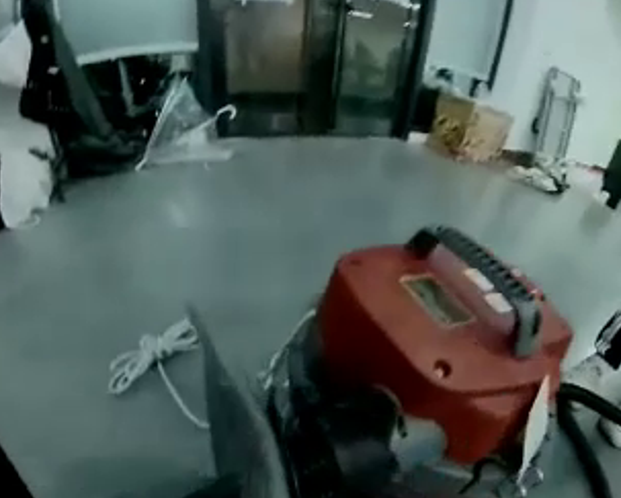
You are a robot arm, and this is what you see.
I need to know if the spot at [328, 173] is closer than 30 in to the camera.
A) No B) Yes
A
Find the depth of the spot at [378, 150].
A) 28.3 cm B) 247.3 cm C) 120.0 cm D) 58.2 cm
B
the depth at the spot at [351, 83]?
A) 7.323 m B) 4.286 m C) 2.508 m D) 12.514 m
C
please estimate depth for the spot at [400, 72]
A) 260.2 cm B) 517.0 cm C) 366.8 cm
A
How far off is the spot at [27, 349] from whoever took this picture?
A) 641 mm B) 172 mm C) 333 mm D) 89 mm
A
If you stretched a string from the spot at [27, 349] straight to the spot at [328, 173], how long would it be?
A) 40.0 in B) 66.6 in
B
